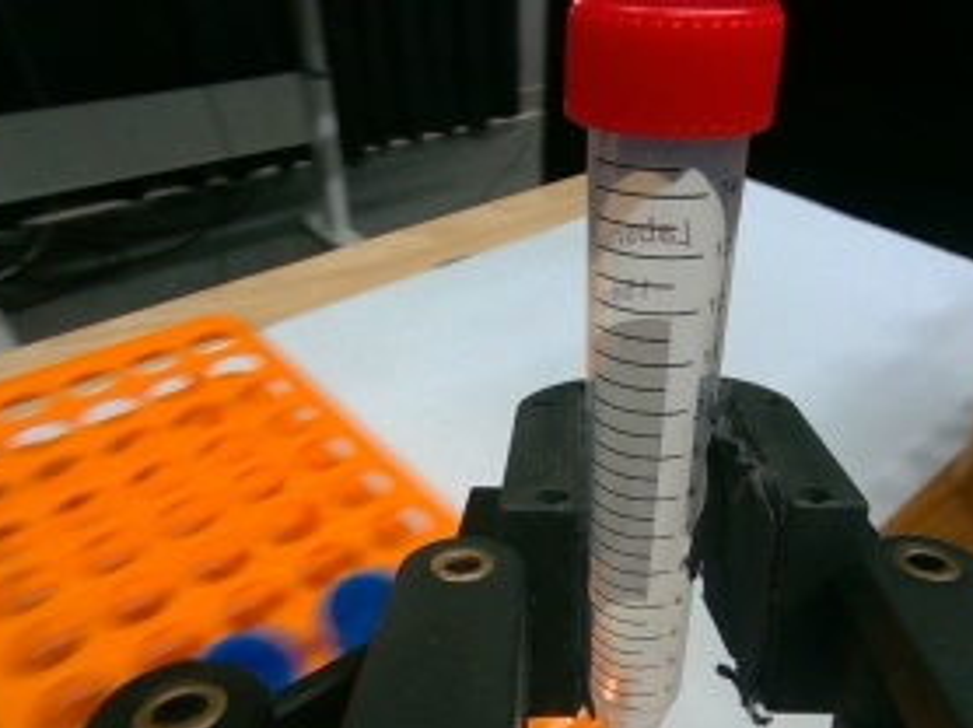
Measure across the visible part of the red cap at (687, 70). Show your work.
Physical size ≈ 1.8 cm
Opposite edges: (568, 70), (778, 70)
Size in pixels = 778 - 568 = 210 px
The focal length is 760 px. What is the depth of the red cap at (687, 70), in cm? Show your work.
Distance = focal length * physical size / size in pixels = 760 * 1.8 / 210 = 6.5 cm
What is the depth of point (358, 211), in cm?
201.8
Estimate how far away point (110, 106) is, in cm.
143.9
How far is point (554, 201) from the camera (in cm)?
60.9
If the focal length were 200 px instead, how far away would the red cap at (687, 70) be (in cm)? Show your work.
Distance = focal length * physical size / size in pixels = 200 * 1.8 / 210 = 1.7 cm
